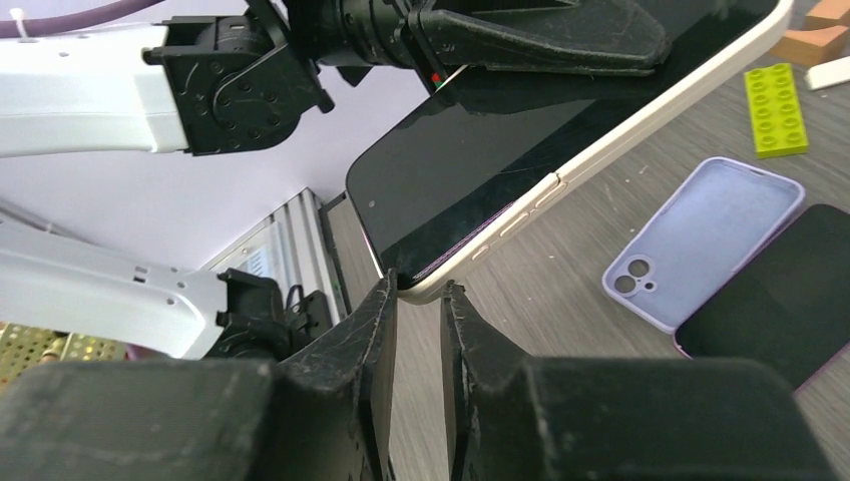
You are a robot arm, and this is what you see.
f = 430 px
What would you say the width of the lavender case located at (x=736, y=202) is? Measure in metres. 0.075 m
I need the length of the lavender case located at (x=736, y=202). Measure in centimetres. Estimated 15.1 cm.
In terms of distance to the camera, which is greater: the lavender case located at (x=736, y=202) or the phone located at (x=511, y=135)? The lavender case.
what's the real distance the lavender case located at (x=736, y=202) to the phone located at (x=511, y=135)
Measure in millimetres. Around 295 mm, point to point.
